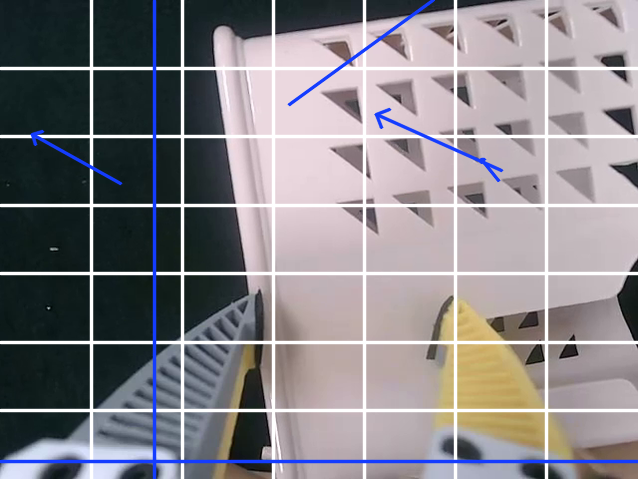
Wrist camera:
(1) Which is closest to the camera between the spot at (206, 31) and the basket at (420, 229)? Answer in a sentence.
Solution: That's the basket at (420, 229).
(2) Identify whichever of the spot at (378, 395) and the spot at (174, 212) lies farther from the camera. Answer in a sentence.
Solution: The spot at (174, 212), it's more distant.
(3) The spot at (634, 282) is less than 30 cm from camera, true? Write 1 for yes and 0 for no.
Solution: 1
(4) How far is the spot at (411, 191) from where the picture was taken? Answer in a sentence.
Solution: The camera is 14.5 cm from the spot at (411, 191).
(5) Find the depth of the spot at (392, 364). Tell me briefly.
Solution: Depth: 14.5 cm.
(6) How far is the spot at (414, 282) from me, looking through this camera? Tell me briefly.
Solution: Around 14.5 cm.
